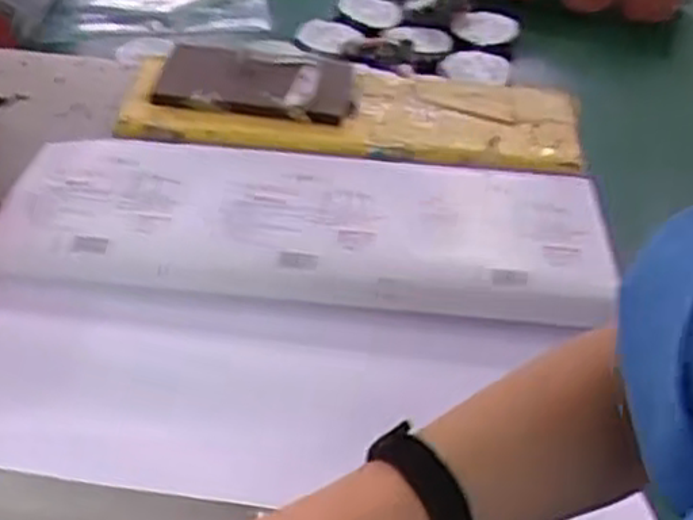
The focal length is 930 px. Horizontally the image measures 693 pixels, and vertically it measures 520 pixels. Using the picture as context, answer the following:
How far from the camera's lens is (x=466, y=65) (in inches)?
78.54

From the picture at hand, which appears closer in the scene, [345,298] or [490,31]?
[345,298]

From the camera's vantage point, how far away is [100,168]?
78.0 centimetres

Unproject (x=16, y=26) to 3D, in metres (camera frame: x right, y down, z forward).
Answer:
(-0.773, -0.548, 2.145)

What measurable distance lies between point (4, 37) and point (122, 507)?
1822 millimetres

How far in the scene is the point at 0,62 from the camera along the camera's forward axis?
0.951 meters

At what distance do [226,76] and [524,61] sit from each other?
1.318m

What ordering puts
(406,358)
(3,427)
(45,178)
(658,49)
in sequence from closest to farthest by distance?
(3,427) → (406,358) → (45,178) → (658,49)

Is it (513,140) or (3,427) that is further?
(513,140)

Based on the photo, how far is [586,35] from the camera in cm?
205.7

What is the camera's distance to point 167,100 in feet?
2.767

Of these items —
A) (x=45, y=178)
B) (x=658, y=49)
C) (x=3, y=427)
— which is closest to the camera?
(x=3, y=427)

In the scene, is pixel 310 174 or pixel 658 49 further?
pixel 658 49

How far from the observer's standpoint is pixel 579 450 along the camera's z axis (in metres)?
0.455

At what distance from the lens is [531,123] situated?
84.2 cm

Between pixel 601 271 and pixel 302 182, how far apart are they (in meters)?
0.254

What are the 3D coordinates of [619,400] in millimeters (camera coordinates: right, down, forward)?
(133, 69, 461)

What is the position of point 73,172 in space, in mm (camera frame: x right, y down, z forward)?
(-230, -74, 775)

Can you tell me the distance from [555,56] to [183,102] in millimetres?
1370

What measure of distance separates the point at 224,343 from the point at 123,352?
71 mm

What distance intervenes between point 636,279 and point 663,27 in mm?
1894

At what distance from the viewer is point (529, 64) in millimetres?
2043

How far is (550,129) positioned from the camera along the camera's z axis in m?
0.841
